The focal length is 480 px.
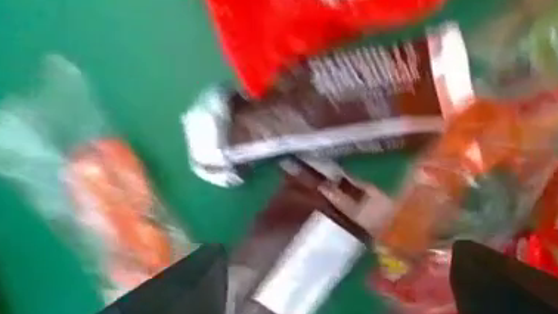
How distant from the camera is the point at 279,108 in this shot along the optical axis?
0.414 feet

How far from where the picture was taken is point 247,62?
0.408 ft

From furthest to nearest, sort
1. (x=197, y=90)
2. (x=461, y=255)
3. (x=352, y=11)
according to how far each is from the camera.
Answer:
1. (x=197, y=90)
2. (x=352, y=11)
3. (x=461, y=255)

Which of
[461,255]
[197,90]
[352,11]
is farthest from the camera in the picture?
[197,90]

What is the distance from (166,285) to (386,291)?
0.06 metres

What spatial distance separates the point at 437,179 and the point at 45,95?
11.5cm

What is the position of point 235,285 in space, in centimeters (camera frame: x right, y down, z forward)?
(-1.2, 3.6, 13.2)

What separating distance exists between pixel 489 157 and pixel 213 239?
0.08 m

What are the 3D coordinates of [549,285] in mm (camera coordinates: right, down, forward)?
(46, 22, 78)

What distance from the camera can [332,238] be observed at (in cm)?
12.7

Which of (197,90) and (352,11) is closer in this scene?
(352,11)

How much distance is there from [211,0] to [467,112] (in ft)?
0.23

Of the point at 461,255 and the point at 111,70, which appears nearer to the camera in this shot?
the point at 461,255

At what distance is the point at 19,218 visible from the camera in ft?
0.49

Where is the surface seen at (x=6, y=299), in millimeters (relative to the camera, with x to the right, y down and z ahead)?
(-84, 44, 149)

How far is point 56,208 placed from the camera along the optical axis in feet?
0.47

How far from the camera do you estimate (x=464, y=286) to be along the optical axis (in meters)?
0.10

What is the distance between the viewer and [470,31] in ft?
0.42

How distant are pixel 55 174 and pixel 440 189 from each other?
0.357 ft

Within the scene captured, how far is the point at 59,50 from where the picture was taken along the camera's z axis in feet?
0.48

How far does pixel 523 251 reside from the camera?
0.371 feet

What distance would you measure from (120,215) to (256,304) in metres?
0.05

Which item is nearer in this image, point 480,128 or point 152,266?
point 480,128
